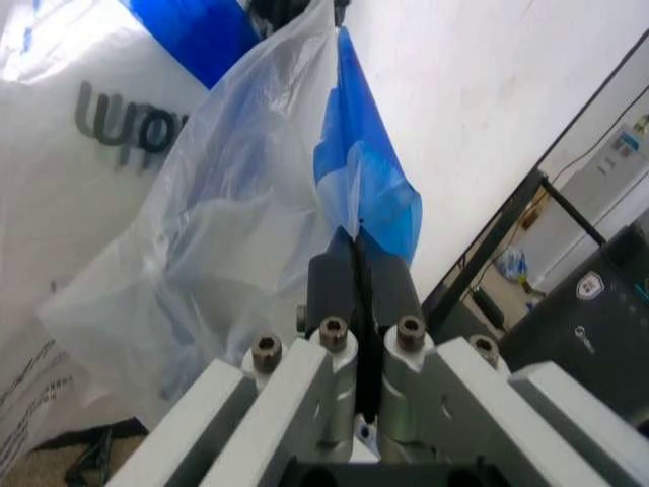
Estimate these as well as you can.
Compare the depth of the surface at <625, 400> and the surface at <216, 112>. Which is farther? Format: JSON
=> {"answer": "surface at <625, 400>"}
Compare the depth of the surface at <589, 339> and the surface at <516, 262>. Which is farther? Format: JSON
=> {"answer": "surface at <516, 262>"}
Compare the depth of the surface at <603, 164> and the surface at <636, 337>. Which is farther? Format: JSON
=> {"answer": "surface at <603, 164>"}
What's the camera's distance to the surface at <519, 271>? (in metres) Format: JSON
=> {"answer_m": 2.493}
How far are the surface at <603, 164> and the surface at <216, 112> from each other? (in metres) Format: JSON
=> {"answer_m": 3.108}
